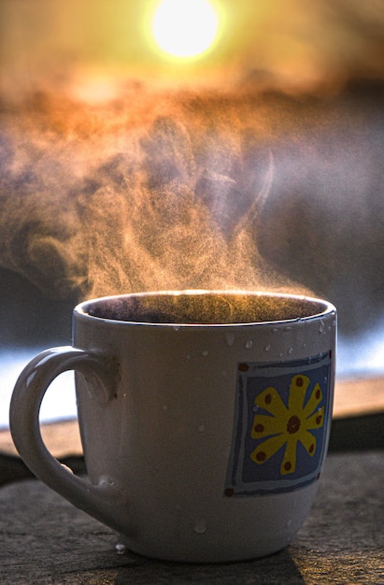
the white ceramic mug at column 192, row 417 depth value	0.412 m.
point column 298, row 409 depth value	0.421 m.
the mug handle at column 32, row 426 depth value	0.409 m.
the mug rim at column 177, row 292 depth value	0.476 m.
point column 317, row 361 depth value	0.426 m.
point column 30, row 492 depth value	0.508 m.
